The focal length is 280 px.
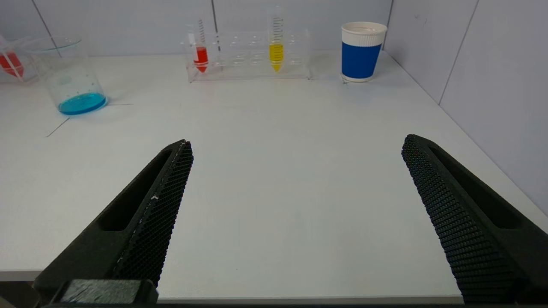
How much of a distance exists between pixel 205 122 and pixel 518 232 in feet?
1.295

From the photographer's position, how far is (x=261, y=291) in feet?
0.712

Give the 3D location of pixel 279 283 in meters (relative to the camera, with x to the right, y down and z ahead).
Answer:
(0.003, 0.101, 0.222)

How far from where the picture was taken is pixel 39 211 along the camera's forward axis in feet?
0.950

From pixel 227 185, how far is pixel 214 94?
239 mm

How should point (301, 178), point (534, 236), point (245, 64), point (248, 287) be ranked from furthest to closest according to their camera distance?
point (245, 64), point (301, 178), point (248, 287), point (534, 236)

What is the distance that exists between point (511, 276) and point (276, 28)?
19.71 inches

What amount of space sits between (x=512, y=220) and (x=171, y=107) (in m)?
0.467

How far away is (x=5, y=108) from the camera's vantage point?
18.82 inches

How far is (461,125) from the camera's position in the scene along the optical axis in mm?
393

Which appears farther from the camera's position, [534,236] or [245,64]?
[245,64]

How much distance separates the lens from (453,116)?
0.412 m

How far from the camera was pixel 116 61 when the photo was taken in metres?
0.654

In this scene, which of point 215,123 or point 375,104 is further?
point 375,104

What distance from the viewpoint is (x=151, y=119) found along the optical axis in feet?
1.422

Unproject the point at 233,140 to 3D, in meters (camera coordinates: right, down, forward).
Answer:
(-0.057, -0.023, 0.381)

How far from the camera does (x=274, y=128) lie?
0.402m

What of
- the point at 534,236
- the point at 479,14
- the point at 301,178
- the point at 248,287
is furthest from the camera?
the point at 479,14

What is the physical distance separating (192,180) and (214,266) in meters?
0.116

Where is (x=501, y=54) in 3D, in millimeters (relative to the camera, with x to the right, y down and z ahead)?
(261, -120, 320)

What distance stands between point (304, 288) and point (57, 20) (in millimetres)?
794

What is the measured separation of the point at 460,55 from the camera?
0.392 m
